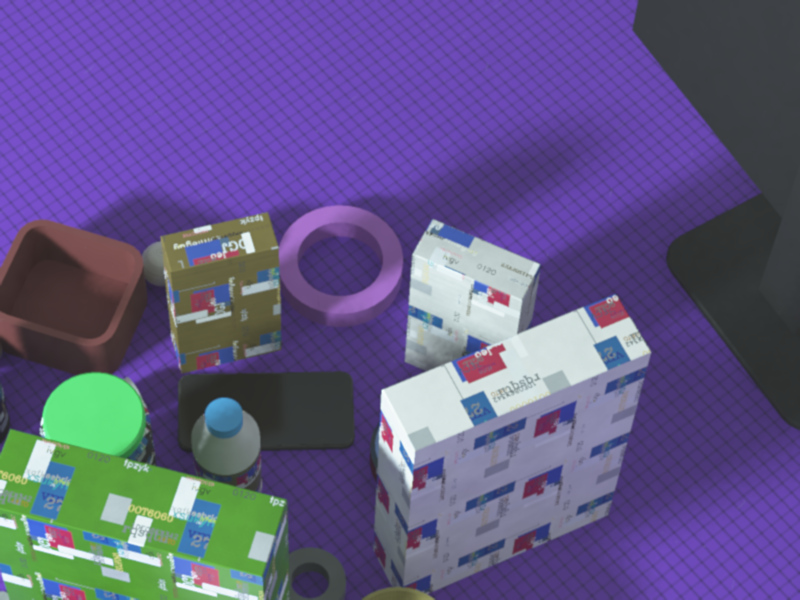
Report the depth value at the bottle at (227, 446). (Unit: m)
1.88 metres.
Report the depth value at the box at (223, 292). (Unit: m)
1.93 metres.
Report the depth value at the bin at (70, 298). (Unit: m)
2.06 metres.
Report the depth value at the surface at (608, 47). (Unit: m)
2.22 metres.
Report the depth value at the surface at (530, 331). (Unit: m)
1.73 metres.
